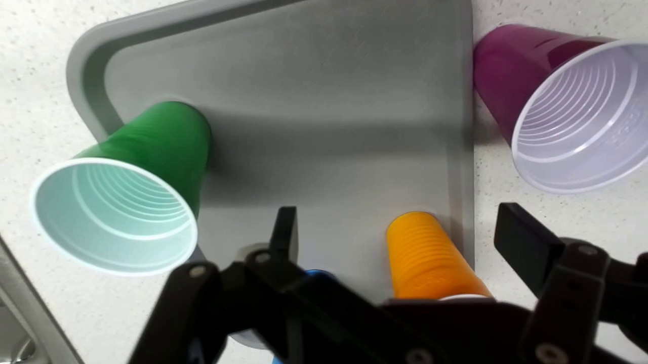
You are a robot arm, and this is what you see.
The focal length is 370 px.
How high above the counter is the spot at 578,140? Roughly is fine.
~0.08 m.

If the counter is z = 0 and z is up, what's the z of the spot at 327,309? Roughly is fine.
~0.24 m.

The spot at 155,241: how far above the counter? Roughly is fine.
~0.10 m.

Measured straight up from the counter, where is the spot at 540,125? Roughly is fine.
~0.06 m.

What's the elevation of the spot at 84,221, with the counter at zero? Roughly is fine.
~0.10 m.

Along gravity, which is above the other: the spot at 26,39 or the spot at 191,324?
The spot at 191,324.

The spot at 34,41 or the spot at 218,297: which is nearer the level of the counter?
The spot at 34,41.

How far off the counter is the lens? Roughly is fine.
~0.29 m.

